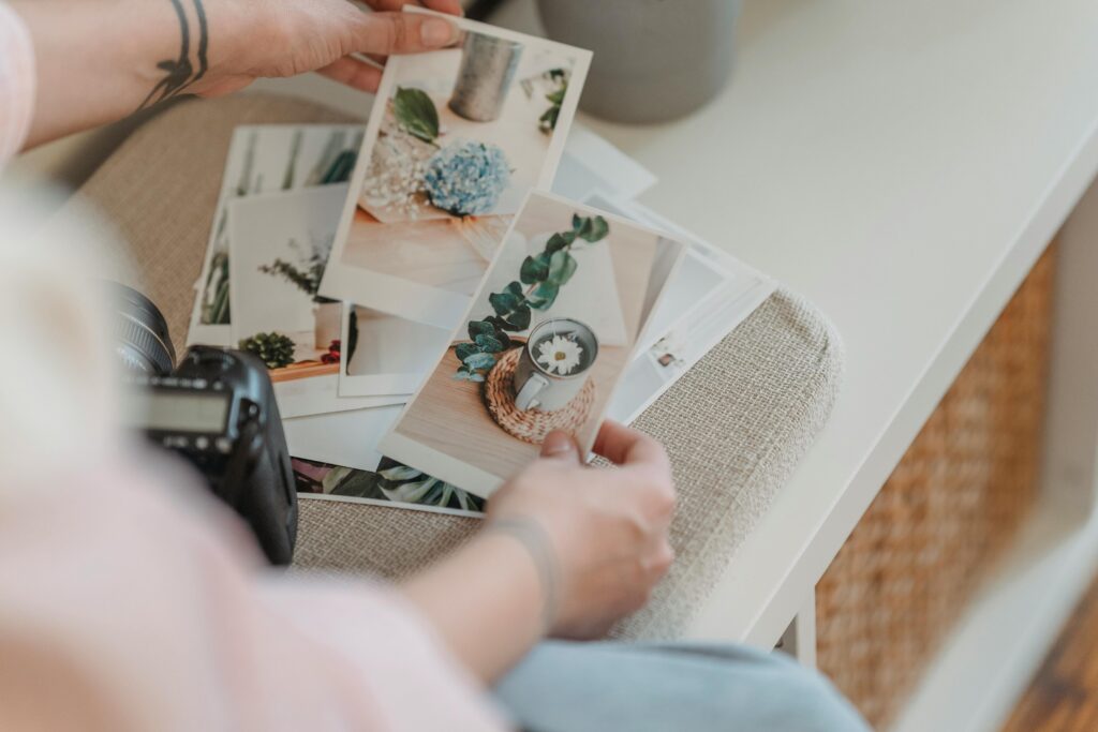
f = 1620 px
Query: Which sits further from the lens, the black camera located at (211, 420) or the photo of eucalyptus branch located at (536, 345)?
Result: the photo of eucalyptus branch
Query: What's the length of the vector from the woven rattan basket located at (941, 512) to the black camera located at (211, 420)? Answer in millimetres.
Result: approximately 583 millimeters
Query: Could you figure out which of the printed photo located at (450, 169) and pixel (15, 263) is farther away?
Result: the printed photo located at (450, 169)
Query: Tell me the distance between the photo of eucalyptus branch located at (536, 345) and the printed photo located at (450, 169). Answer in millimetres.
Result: approximately 137 millimeters
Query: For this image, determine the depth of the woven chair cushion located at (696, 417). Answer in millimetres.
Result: approximately 796 millimeters
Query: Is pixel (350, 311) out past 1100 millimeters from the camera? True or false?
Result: false
